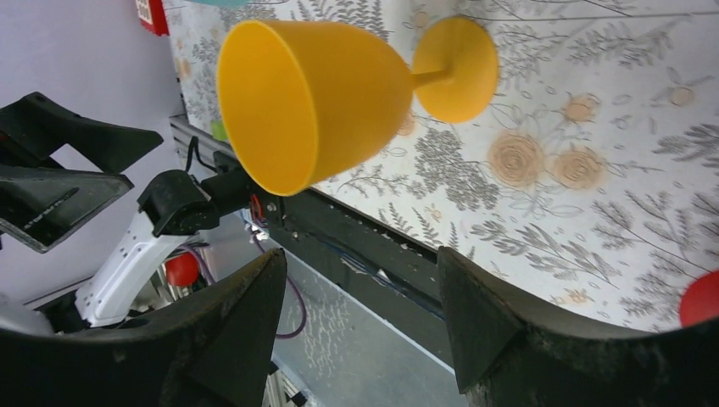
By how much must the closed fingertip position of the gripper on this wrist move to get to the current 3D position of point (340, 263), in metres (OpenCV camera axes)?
(-0.028, 0.054, 0.327)

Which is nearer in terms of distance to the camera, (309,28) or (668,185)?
(309,28)

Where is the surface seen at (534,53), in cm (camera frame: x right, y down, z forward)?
(10.9, -9.8, 23.1)

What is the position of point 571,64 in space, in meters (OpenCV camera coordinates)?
(0.126, -0.086, 0.219)

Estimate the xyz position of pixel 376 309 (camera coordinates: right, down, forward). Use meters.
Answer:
(0.016, 0.126, 0.456)

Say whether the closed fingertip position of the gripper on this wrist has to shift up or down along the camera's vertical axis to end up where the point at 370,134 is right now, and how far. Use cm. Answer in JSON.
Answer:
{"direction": "up", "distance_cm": 5.4}

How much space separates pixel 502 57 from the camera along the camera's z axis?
0.25 meters

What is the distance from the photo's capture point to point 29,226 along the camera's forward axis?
0.914 feet

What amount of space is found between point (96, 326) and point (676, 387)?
0.67 metres

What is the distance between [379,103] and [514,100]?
0.410 feet

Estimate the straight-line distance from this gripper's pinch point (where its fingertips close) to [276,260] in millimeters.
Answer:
35

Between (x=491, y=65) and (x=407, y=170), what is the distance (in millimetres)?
121

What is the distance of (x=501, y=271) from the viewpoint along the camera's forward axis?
308 mm

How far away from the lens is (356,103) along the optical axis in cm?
16.1

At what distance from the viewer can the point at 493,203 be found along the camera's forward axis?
291 mm

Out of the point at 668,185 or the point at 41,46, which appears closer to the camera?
the point at 668,185

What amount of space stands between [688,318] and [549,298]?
8.3cm

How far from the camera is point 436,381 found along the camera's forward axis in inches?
16.56

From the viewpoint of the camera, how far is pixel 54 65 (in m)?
0.60

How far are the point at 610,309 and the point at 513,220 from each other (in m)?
0.09

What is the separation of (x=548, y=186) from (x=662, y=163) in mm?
65

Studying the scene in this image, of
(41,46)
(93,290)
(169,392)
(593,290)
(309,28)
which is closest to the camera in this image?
(169,392)

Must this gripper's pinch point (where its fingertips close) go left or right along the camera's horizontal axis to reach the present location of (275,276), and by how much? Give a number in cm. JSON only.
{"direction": "left", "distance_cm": 2.9}

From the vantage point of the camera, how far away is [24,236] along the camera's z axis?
277 mm

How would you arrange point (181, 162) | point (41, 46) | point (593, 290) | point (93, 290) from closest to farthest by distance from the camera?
point (593, 290) → point (93, 290) → point (41, 46) → point (181, 162)

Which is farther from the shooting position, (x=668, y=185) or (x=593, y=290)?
(x=593, y=290)

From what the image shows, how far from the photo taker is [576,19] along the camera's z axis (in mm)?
210
